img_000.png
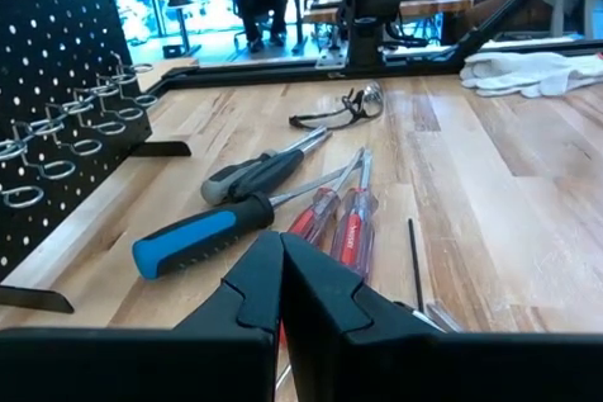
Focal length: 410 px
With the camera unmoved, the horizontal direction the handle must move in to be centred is right.
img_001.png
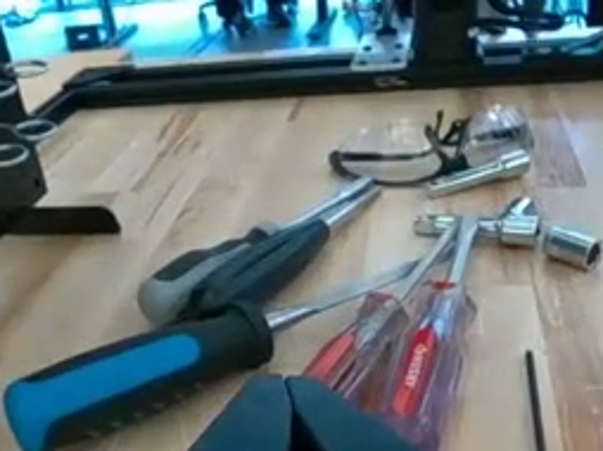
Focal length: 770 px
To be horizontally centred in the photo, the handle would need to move right.
